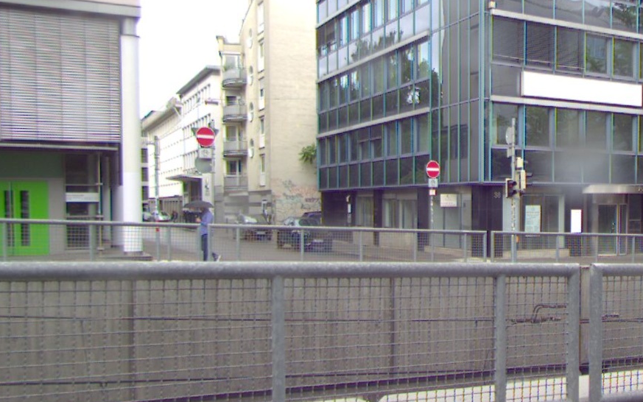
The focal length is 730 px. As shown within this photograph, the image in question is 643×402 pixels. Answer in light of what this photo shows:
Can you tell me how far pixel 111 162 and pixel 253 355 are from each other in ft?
53.8

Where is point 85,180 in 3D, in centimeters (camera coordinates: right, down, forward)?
(-696, -55, 2337)

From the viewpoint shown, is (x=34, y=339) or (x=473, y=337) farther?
(x=473, y=337)

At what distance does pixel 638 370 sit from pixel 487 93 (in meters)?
14.8

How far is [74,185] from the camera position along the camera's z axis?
914 inches

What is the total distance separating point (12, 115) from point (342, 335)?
13.7 meters

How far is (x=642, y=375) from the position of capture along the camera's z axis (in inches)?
543

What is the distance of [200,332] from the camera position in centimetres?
1074

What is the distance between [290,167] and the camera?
55.0 metres

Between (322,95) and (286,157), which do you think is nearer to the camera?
(322,95)

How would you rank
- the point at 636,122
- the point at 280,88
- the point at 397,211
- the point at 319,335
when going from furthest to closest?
the point at 280,88 > the point at 397,211 > the point at 636,122 > the point at 319,335

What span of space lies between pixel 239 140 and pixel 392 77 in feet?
95.5

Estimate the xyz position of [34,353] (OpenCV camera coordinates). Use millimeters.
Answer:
(-3614, 1888, 9974)

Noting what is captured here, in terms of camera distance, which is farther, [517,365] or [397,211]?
[397,211]

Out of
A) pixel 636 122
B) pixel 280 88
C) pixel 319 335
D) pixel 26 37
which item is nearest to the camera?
pixel 319 335

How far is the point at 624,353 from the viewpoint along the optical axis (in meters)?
13.8

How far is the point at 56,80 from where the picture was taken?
71.2 feet

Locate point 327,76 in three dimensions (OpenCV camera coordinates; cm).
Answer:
(47, -676, 4217)

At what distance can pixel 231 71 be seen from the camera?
60.4 m

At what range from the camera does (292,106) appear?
55.0m

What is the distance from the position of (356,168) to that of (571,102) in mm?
12790

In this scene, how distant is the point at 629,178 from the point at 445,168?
26.1 feet

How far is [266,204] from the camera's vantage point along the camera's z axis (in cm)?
5514
